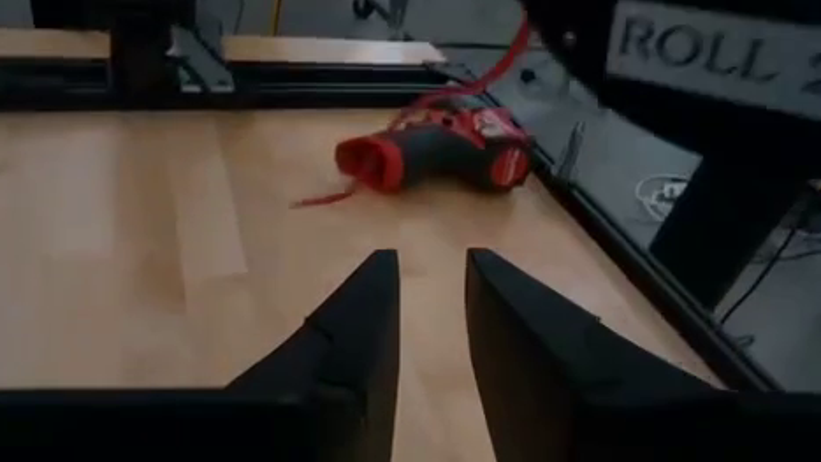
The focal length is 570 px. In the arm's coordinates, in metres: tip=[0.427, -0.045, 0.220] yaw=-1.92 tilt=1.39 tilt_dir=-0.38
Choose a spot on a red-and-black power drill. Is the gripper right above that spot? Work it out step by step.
Red-and-black power drill: pixel (461, 139)
Going straight down, the gripper lands: below the picture
Offset right in the picture ≈ 0.090 m
Offset up in the picture ≈ 0.371 m
Picture right, in the arm's axes = (cos(yaw), sin(yaw)) = (cos(-1.92), sin(-1.92)) = (-0.342, -0.940)
Picture up, in the arm's axes = (-sin(yaw), cos(yaw)) = (0.940, -0.342)
Move = offset right × picture right + offset up × picture up = 0.090 × (-0.342, -0.940) + 0.371 × (0.940, -0.342) = (0.318, -0.211) m
Goal = tip + move = (0.427, -0.045) + (0.318, -0.211) = (0.745, -0.256) m
Length of the move = √(0.318² + (-0.211)²) = 0.382 m
Lined up (within 0.02 m)? 0.382 ≥ 0.02, so no
